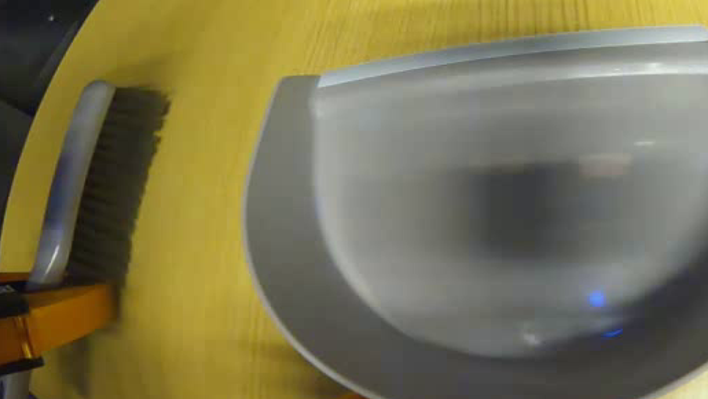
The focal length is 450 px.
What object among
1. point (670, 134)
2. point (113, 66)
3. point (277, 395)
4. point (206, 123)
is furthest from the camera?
point (113, 66)

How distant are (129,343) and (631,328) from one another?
0.896 ft

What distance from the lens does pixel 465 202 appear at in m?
0.165

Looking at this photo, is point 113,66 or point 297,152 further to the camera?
point 113,66

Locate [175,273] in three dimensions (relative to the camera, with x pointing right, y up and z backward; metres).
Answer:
(-0.104, -0.046, -0.234)

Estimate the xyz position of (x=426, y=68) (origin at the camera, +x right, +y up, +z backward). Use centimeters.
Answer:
(2.8, 6.2, -17.3)

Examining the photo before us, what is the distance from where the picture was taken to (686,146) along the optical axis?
13.0cm

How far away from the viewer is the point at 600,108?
14.7cm

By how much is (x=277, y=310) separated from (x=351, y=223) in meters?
0.058

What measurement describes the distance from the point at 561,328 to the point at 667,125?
97 millimetres

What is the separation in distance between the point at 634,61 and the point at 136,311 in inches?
11.89

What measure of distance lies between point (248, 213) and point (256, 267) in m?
0.023

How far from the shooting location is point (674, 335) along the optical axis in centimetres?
10.6

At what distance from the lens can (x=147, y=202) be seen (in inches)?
10.32

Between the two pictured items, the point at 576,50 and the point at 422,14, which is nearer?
the point at 576,50

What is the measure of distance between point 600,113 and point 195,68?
25.8cm

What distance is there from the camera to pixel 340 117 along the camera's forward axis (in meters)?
0.196

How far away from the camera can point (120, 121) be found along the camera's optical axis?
260 mm

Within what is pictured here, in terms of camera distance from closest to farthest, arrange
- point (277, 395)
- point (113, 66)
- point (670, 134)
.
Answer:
point (670, 134) < point (277, 395) < point (113, 66)

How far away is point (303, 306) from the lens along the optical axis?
15.2cm

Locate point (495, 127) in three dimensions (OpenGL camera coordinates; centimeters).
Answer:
(5.5, 3.3, -16.5)

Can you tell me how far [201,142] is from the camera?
0.836 ft
